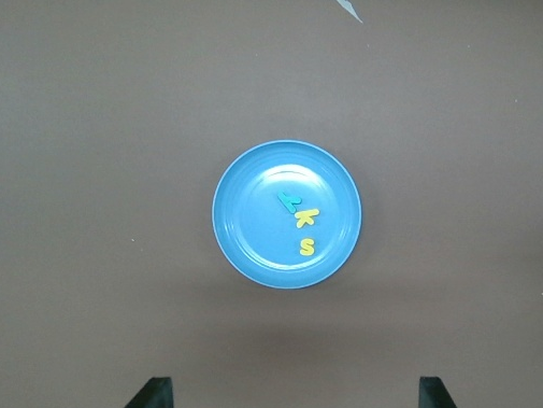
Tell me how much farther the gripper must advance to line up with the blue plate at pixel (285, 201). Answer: 408 mm
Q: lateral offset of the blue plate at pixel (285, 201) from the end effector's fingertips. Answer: 42 mm to the left
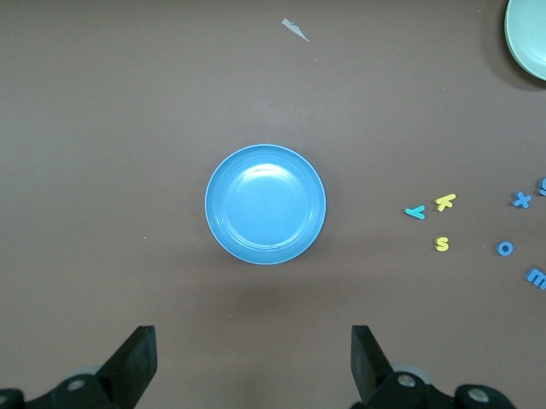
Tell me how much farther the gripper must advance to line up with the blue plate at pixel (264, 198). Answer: 395 mm
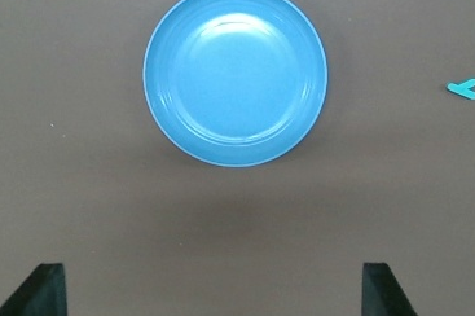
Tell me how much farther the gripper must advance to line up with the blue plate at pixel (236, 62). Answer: 395 mm
